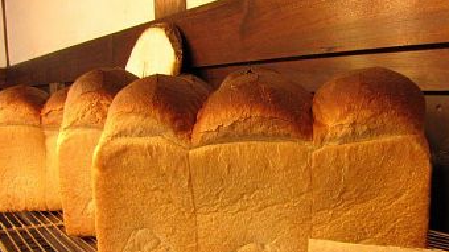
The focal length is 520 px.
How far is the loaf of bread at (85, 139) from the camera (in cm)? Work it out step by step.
Edges: (115, 68), (70, 234)
Real span ~ 36.4 cm
Apparent span = sqrt((115 - 70)**2 + (234 - 68)**2) = 172 px
Distance = focal length * real span / apparent span = 520 * 36.4 / 172 = 110.0 cm
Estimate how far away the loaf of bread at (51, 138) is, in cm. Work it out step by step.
Edges: (55, 90), (48, 210)
Real span ~ 31.7 cm
Apparent span = sqrt((55 - 48)**2 + (210 - 90)**2) = 120 px
Distance = focal length * real span / apparent span = 520 * 31.7 / 120 = 137.4 cm
